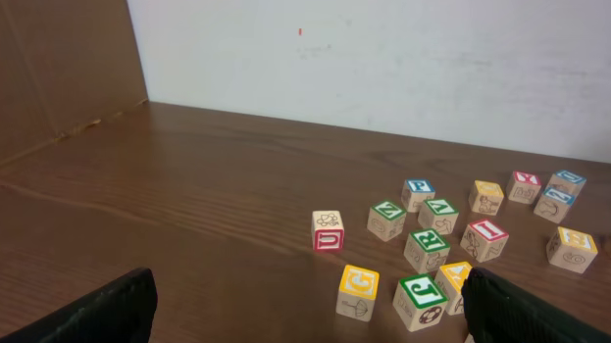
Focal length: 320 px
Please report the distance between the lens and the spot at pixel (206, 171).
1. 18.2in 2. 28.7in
1

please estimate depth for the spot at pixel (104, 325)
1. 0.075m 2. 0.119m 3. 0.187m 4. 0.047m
1

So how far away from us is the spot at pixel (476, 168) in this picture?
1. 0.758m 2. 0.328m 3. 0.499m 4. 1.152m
3

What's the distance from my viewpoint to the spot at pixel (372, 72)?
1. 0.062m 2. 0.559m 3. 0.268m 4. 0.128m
2

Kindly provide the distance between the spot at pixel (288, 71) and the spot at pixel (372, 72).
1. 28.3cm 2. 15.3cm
2

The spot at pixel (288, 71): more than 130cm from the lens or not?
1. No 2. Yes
1

